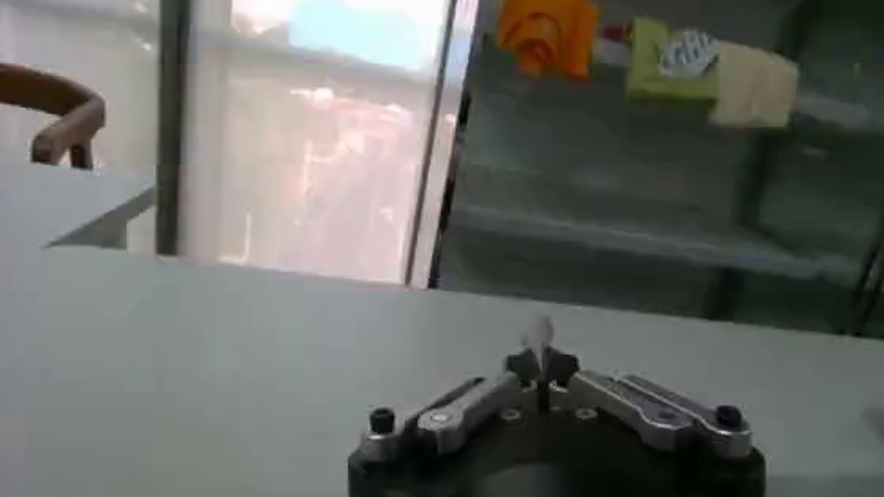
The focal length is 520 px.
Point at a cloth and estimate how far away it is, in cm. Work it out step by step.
Position in the image: (546, 16)
Edges: (498, 25), (593, 38)
Apparent size = √((593 - 498)² + (38 - 25)²) = 96 px
Physical size ≈ 18.0 cm
Depth = focal length · physical size / apparent size = 520 · 18.0 / 96 = 97.5 cm
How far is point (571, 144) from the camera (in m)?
1.419
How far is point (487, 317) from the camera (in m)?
0.457
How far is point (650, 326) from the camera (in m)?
0.515
